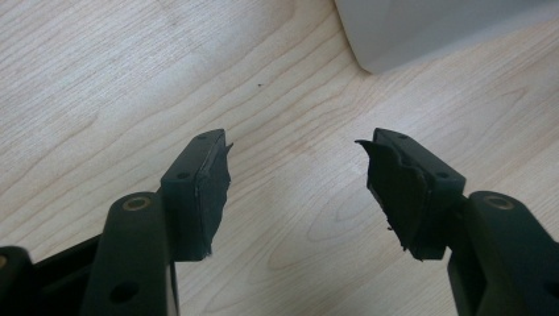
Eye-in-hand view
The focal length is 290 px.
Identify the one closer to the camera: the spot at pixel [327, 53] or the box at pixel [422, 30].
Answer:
the box at pixel [422, 30]
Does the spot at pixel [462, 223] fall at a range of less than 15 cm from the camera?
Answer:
yep
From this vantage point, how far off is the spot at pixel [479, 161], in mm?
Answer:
approx. 191 mm
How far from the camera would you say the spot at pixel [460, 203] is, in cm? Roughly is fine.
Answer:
approx. 8 cm
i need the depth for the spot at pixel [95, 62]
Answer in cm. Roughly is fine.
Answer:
approx. 16 cm
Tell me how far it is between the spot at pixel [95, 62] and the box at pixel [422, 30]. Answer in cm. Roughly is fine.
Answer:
approx. 16 cm
